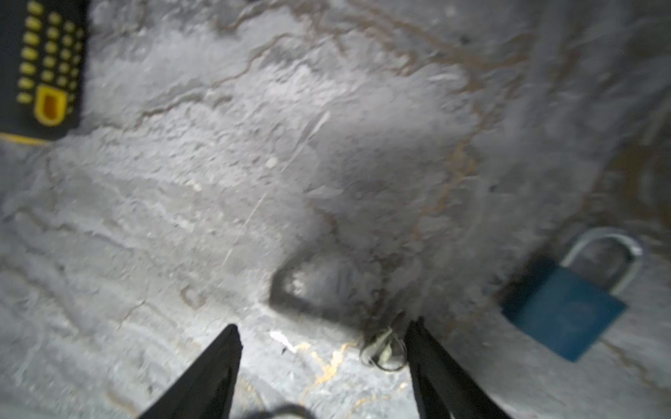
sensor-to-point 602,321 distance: 0.07 meters.
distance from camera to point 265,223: 0.11 meters.
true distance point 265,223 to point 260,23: 0.08 meters.
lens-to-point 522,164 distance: 0.08 meters.
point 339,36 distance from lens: 0.09 meters.
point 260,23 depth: 0.09 meters.
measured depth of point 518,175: 0.08 meters.
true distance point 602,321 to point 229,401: 0.12 meters.
